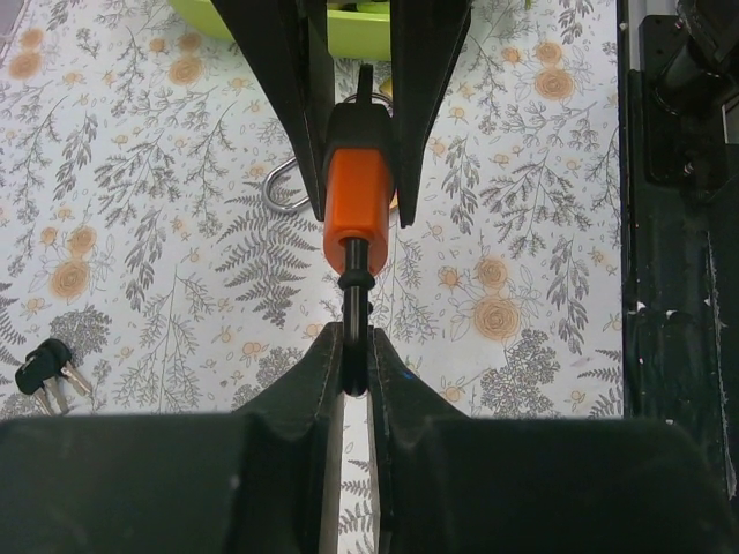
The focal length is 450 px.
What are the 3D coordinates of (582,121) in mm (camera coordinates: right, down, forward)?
(224, -161, 452)

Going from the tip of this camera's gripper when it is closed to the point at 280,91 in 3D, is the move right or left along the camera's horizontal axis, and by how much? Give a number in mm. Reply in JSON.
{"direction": "left", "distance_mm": 22}

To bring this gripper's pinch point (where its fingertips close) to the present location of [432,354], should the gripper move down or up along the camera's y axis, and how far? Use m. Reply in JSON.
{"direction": "down", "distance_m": 0.046}

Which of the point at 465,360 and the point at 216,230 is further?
the point at 216,230

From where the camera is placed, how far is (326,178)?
15.0 centimetres

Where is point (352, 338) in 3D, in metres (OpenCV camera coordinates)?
(-0.002, 0.016, 0.126)

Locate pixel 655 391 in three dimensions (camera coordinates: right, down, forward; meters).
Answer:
(0.246, 0.092, 0.374)

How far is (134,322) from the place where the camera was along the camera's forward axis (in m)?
0.426

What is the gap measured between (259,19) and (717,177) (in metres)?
0.475

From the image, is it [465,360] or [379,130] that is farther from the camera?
[465,360]

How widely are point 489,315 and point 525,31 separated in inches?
12.73

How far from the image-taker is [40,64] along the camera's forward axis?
531 mm

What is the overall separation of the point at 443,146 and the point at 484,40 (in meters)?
0.141

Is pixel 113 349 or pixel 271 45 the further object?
pixel 113 349

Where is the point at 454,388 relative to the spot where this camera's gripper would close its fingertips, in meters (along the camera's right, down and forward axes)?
(0.081, 0.073, 0.236)

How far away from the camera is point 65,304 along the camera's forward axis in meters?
0.438

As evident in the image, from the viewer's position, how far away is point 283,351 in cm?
40.7

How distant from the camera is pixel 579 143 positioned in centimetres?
44.6

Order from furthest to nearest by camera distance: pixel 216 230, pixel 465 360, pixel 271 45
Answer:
pixel 216 230, pixel 465 360, pixel 271 45

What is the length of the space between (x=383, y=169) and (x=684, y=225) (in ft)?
1.319

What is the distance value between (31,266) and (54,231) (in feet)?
0.135

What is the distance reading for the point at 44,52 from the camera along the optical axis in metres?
0.536

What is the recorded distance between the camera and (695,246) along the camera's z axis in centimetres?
40.5

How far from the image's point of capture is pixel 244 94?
0.495 meters

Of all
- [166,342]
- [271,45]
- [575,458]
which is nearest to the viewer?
[575,458]

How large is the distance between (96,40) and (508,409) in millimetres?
611

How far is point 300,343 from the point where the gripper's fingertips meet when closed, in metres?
0.266
